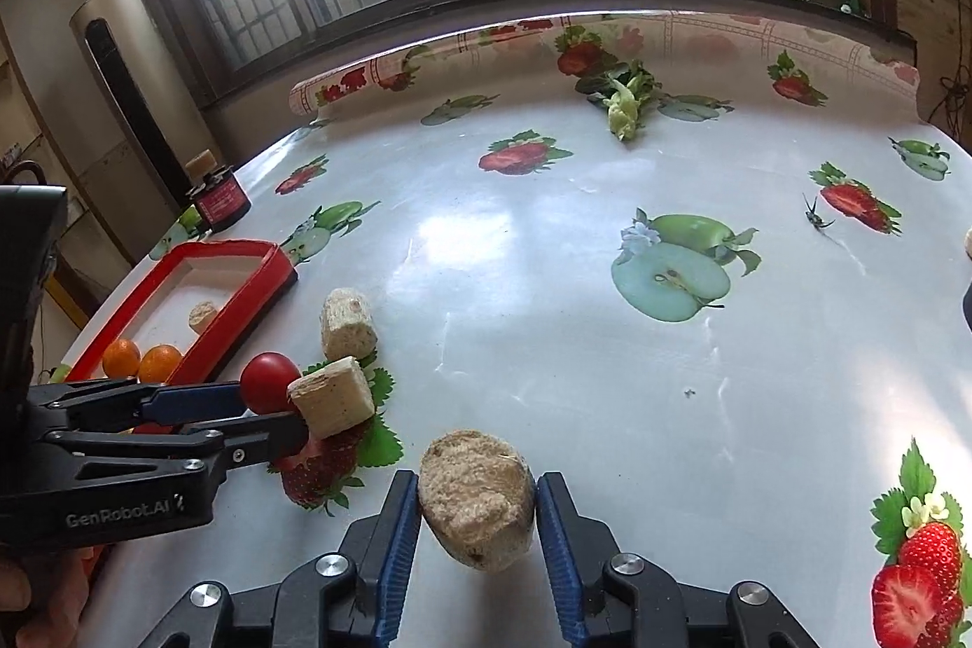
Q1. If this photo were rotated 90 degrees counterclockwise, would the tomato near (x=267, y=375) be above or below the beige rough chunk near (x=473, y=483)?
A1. below

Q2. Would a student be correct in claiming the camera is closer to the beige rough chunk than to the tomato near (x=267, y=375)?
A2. yes

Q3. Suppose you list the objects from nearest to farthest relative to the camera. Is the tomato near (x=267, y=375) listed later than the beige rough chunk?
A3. yes

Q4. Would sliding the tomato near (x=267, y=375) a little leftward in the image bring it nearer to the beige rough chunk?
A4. no

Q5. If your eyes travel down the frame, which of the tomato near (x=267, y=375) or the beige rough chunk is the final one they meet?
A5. the beige rough chunk

